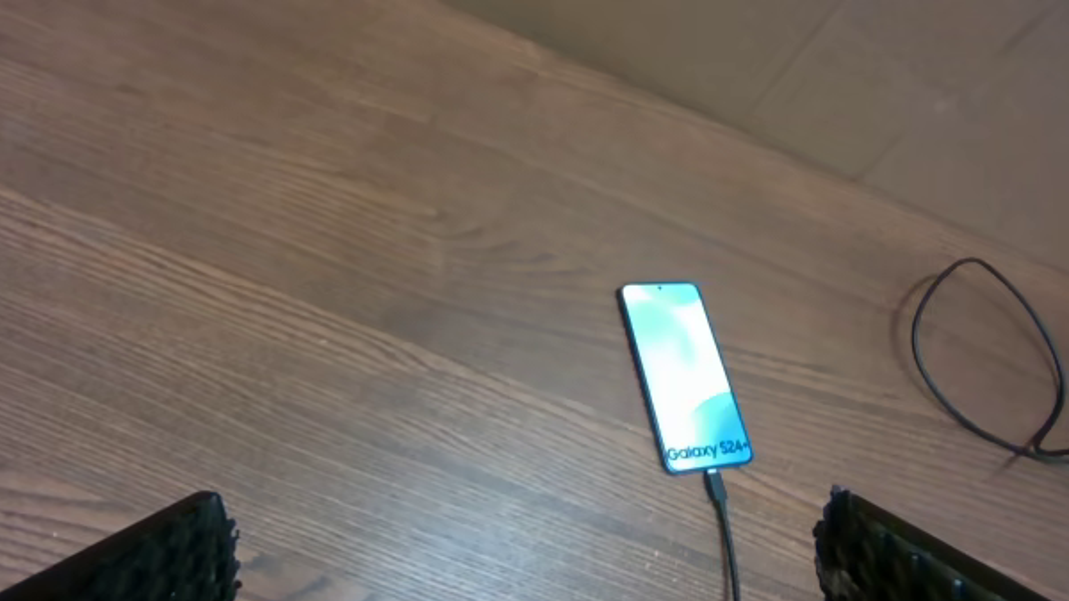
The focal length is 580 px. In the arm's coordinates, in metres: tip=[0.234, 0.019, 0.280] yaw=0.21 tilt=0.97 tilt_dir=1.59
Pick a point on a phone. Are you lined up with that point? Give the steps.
Phone: at (693, 407)
Spot straight below the gripper: (378, 598)
Gap right in the picture ≈ 0.224 m
Gap up in the picture ≈ 0.137 m
Picture right, in the arm's axes = (cos(yaw), sin(yaw)) = (cos(0.21), sin(0.21)) = (0.978, 0.208)
Picture up, in the arm's axes = (-sin(yaw), cos(yaw)) = (-0.208, 0.978)
Move = gap right × picture right + gap up × picture up = 0.224 × (0.978, 0.208) + 0.137 × (-0.208, 0.978) = (0.191, 0.181) m
Goal = tip + move = (0.234, 0.019) + (0.191, 0.181) = (0.425, 0.200) m
Distance to move = √(0.191² + 0.181²) = 0.263 m
Lined up (within 0.02 m)? 0.263 ≥ 0.02, so no
